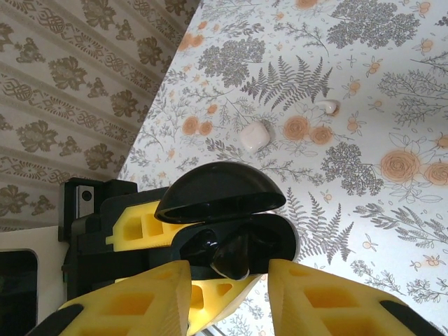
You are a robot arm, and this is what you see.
Could you tell me whether the white case would fit into a gap 0.02 meters wide? (Y/N)
N

What's the depth of the white earbud in this frame? [metres] Just the number.
0.394

